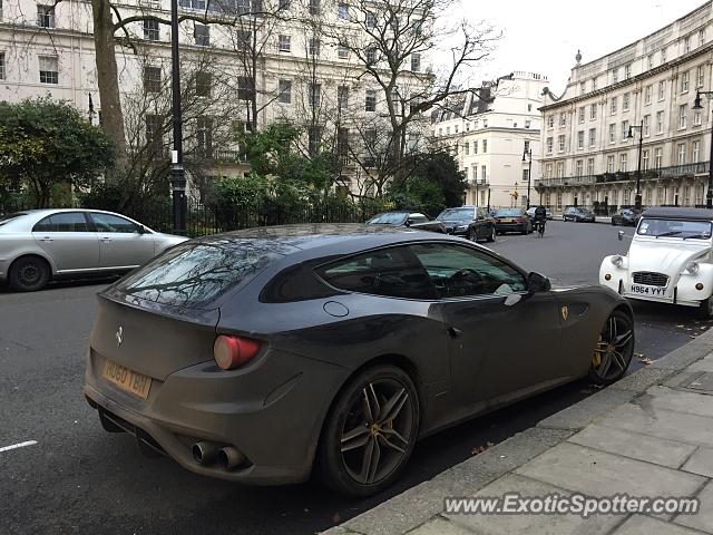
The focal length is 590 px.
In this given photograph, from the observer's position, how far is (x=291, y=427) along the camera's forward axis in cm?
294

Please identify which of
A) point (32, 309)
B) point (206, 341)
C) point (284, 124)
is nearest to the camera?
point (206, 341)

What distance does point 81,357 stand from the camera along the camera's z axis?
247 inches

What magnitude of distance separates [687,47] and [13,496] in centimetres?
7862

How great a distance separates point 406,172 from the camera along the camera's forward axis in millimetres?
35188

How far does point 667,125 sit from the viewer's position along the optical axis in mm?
68438

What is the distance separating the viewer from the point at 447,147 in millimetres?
34219

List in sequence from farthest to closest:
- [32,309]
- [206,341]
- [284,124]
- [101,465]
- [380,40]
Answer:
1. [380,40]
2. [284,124]
3. [32,309]
4. [101,465]
5. [206,341]

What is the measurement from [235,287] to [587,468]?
2.27 meters

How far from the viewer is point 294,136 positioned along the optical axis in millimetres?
25500

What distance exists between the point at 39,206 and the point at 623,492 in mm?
18425

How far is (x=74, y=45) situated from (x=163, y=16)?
7.76 meters

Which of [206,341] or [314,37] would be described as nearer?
[206,341]

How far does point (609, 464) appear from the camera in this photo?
137 inches

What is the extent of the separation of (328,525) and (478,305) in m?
1.72

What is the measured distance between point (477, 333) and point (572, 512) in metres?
1.27

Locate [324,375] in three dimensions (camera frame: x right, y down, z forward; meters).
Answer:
(-0.16, 0.55, 3.02)

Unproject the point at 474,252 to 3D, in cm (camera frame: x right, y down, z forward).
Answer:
(87, -11, 434)

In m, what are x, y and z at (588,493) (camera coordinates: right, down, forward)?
(1.23, 1.20, 3.12)

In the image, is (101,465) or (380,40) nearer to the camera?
(101,465)

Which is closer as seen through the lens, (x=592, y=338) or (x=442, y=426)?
(x=442, y=426)

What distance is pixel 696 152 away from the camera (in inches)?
2493

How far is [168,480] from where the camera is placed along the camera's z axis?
3.54 m
